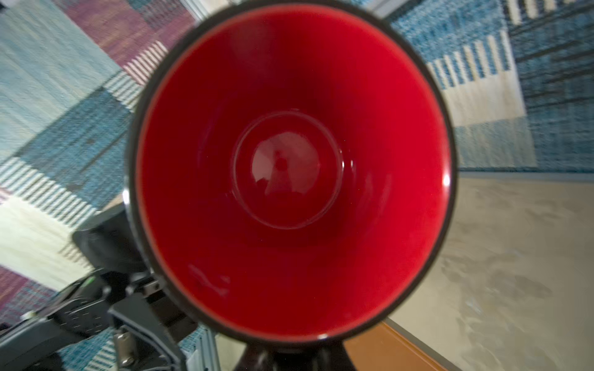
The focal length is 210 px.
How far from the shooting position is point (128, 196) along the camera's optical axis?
57 mm

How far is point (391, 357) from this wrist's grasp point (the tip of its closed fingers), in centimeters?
37.2

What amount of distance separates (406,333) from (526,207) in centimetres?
28.7

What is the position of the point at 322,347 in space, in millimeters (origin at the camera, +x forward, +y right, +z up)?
(61, 8, -45)

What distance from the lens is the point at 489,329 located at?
29.4 cm

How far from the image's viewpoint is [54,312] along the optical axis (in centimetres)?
24.0

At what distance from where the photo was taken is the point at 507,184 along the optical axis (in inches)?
15.68

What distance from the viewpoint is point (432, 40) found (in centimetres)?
36.3

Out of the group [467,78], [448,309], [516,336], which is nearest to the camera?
[516,336]

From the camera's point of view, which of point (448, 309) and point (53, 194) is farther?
point (53, 194)

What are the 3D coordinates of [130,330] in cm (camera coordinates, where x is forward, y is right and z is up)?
(17.1, -13.4, -11.4)

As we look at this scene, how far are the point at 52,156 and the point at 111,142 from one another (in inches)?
5.09

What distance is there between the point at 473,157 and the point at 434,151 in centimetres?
53.2

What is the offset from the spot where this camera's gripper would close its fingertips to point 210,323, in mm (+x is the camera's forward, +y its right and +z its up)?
(-36, -22, 14)

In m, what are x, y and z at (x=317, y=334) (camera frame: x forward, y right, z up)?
(0.061, 0.007, -0.042)

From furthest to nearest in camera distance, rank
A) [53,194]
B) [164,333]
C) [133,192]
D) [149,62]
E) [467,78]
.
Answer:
[149,62] > [53,194] > [467,78] > [164,333] > [133,192]

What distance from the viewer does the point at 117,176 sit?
2.010ft

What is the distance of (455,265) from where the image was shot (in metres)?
0.371

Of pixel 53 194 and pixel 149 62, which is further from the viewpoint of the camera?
pixel 149 62

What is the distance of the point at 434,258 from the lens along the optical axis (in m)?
0.062

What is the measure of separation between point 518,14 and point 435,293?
1.334ft

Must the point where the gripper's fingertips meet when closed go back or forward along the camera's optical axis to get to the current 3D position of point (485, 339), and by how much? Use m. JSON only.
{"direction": "forward", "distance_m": 0.197}

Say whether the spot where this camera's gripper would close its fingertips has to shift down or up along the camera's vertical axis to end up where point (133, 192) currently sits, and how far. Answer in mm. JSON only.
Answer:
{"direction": "up", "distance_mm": 48}

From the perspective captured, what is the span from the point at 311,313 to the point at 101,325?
12.62 inches

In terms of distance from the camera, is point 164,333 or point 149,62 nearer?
point 164,333

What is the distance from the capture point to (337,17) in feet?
0.191

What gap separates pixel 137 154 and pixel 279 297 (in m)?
0.063
